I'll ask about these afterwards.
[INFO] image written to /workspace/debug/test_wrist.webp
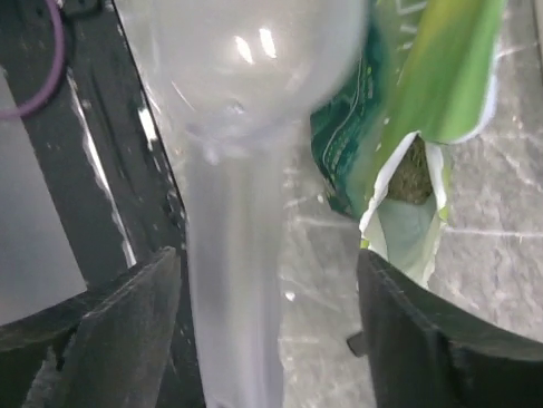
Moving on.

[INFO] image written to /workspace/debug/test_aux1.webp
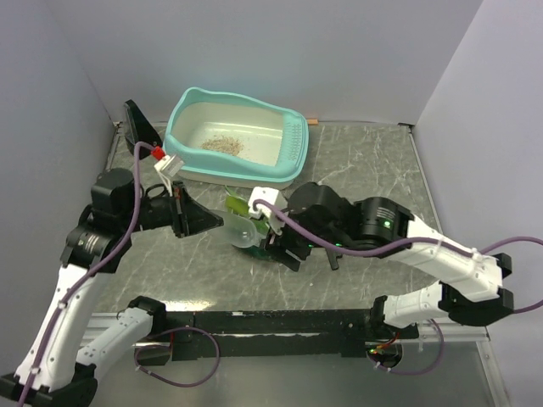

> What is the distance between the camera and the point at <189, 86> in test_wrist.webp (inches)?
Somewhere near 4.7 in.
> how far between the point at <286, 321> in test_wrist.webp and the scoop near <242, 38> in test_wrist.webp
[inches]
About 15.4 in, straight-line.
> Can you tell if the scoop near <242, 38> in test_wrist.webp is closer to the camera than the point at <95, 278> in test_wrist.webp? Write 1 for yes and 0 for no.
1
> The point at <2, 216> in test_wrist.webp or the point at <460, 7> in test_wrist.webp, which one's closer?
The nearer one is the point at <460, 7> in test_wrist.webp.
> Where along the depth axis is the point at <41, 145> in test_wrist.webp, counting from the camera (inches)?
The camera is 16.9 in from the point at <41, 145> in test_wrist.webp.
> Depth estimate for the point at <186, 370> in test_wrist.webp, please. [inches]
Roughly 18.0 in from the viewpoint.
